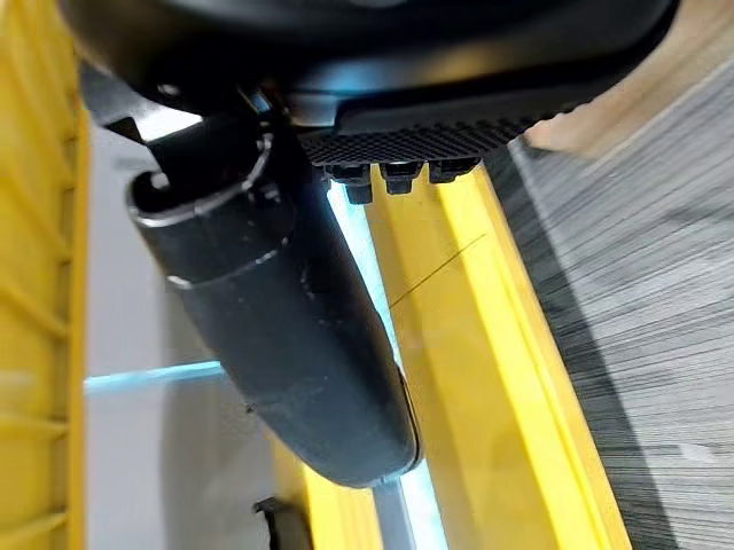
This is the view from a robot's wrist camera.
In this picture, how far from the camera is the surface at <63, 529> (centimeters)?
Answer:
It's 45.4 centimeters away.
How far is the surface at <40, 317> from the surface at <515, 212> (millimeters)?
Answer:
Close to 959 millimeters.
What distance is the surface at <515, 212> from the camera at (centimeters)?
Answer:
Around 89.4 centimeters.
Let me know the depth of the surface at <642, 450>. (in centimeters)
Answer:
Around 64.1 centimeters.
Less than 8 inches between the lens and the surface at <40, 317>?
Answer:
no
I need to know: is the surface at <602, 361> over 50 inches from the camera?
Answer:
no
